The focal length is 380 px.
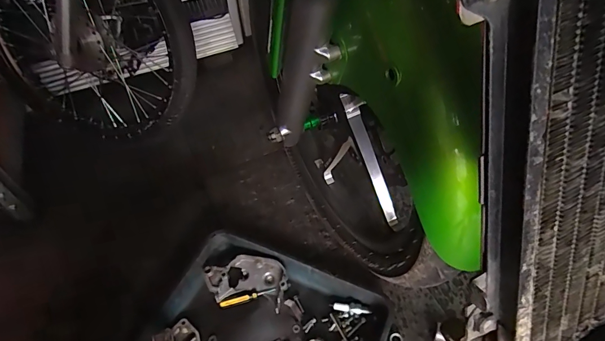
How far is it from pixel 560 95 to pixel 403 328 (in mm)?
604

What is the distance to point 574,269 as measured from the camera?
146 mm

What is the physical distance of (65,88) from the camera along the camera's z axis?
1.015 m

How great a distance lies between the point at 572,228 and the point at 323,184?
623 mm

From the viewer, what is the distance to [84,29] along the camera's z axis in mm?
794

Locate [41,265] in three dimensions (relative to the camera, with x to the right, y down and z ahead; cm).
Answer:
(-48.7, 17.7, 70.5)

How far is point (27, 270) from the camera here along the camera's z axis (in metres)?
0.694

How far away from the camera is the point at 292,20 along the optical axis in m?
0.351

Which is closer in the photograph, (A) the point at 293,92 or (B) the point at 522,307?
(B) the point at 522,307

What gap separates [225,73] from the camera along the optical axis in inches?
43.92

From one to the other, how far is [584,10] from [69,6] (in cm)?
90.1

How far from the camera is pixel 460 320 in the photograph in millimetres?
630

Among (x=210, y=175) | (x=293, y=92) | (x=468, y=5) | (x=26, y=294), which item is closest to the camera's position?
(x=468, y=5)

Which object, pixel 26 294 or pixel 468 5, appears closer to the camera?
pixel 468 5

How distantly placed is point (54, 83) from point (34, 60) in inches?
2.79

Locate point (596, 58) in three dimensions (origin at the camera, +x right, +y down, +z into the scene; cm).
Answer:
(8.3, -3.2, 10.7)

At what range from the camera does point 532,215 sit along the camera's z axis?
12.2cm

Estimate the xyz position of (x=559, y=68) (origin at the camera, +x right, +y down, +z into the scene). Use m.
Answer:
(0.069, -0.028, 0.102)

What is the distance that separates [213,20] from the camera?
107.9 cm

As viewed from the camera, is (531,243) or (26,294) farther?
(26,294)

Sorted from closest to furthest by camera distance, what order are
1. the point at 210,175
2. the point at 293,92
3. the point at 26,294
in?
1. the point at 293,92
2. the point at 26,294
3. the point at 210,175

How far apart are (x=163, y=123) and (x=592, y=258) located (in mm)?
837

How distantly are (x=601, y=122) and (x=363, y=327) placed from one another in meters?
0.576
